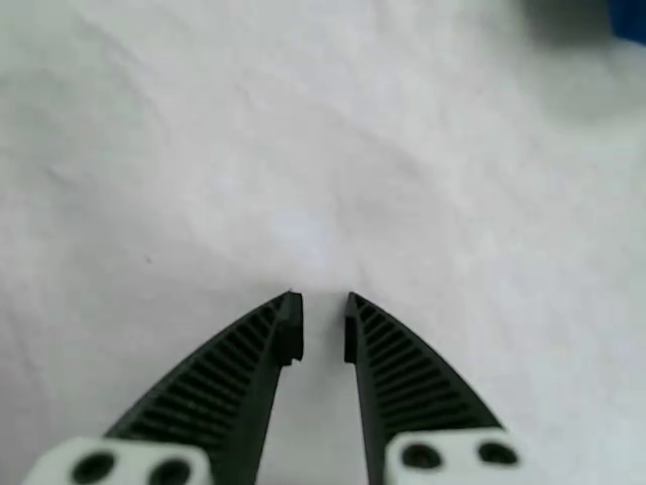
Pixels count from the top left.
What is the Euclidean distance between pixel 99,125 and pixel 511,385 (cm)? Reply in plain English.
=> distance from pixel 99,125 to pixel 511,385 is roughly 13.3 cm
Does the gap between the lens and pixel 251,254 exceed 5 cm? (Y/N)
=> Y.
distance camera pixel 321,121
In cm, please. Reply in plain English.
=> The z-distance from the camera to pixel 321,121 is 12.0 cm.
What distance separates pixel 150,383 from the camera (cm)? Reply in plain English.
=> The camera is separated from pixel 150,383 by 13.7 cm.
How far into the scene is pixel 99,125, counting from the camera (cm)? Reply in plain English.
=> The estimated depth of pixel 99,125 from the camera is 12.7 cm.
